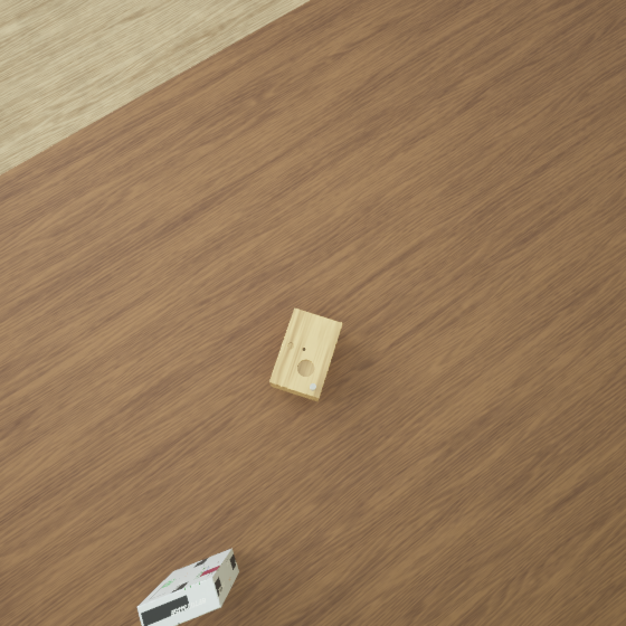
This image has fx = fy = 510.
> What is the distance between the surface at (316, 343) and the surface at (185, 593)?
approximately 0.278 m
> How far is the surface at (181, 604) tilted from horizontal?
approximately 0°
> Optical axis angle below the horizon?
approximately 76°
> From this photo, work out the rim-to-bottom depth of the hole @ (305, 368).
approximately 0.006 m
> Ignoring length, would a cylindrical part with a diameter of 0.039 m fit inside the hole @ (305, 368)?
no
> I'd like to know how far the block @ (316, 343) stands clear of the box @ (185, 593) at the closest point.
approximately 0.185 m
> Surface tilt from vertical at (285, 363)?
approximately 90°
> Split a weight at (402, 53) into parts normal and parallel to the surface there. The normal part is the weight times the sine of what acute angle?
approximately 90°
